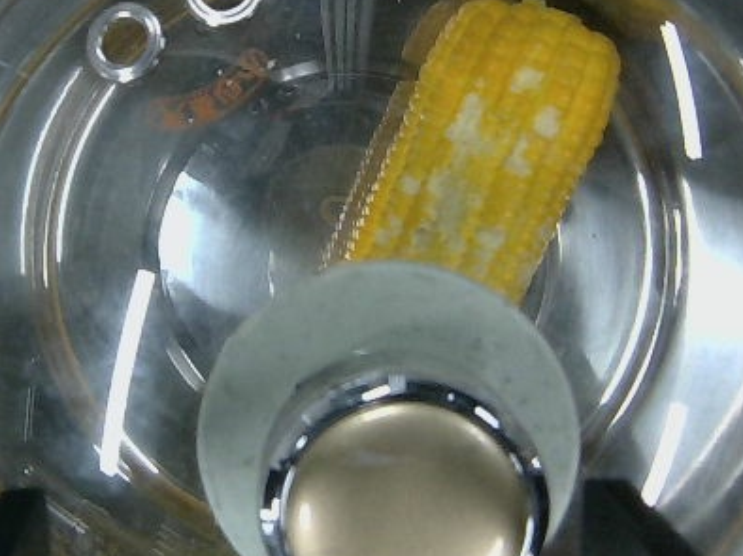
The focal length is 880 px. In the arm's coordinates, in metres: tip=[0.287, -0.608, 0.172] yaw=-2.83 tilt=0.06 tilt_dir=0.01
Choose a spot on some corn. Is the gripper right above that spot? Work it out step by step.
Corn: at (462, 191)
Spot straight below the gripper: (307, 502)
Error right in the image ≈ 0.041 m
Error up in the image ≈ 0.050 m
Image right, in the arm's axes = (cos(yaw), sin(yaw)) = (cos(-2.83), sin(-2.83)) = (-0.952, -0.307)
Image up, in the arm's axes = (-sin(yaw), cos(yaw)) = (0.307, -0.952)
Move = error right × image right + error up × image up = 0.041 × (-0.952, -0.307) + 0.050 × (0.307, -0.952) = (-0.024, -0.060) m
New position = tip + move = (0.287, -0.608) + (-0.024, -0.060) = (0.263, -0.668) m
Length of the move = √((-0.024)² + (-0.060)²) = 0.065 m
Lined up (within 0.02 m)? 0.065 ≥ 0.02, so no
